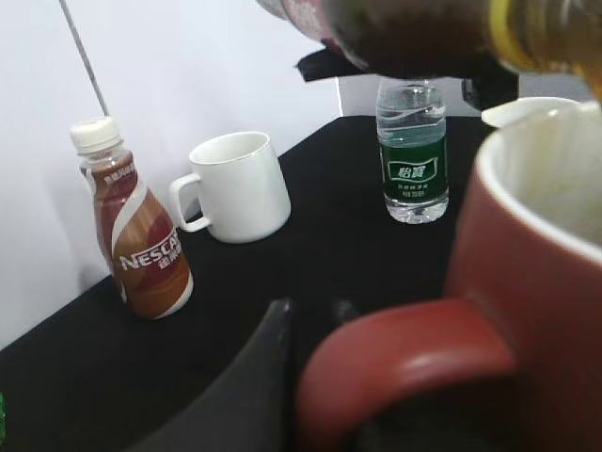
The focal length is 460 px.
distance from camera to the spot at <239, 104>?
22.3 inches
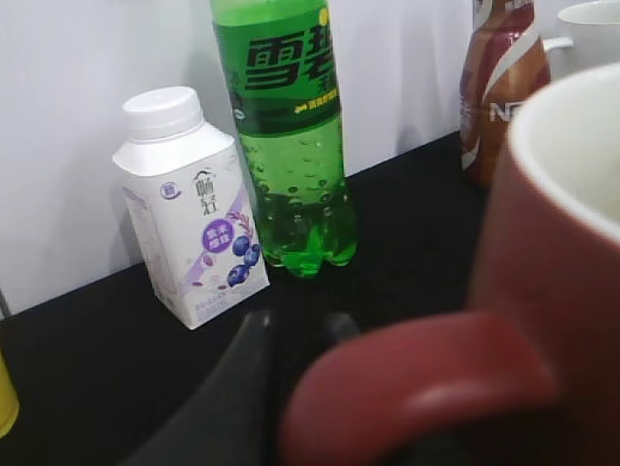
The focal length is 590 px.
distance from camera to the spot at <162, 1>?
13.3 inches
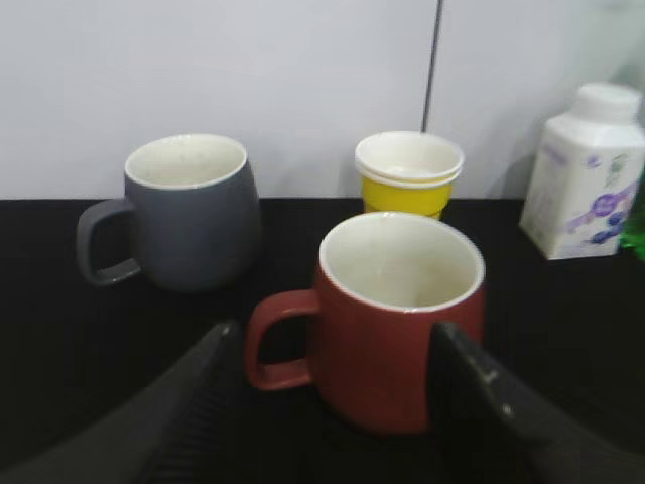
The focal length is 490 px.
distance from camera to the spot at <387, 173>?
12.2 inches
